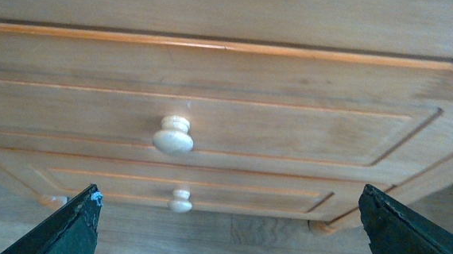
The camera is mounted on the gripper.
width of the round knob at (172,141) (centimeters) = 2.0
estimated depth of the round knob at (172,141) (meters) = 0.187
